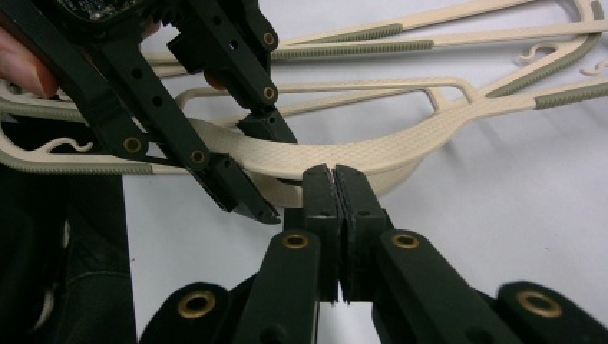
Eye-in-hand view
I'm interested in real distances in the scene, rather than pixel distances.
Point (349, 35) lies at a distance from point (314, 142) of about 0.091 m.
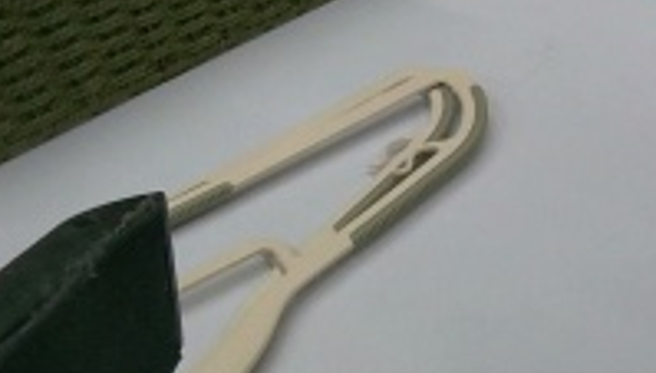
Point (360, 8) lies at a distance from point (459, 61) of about 0.112 m.
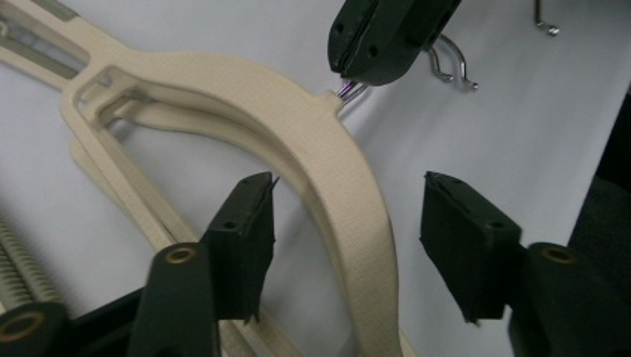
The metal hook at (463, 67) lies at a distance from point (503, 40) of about 0.030 m.
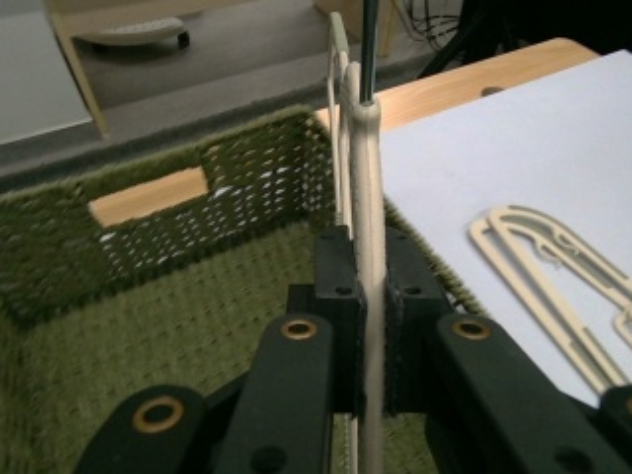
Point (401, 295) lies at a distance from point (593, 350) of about 0.344 m.
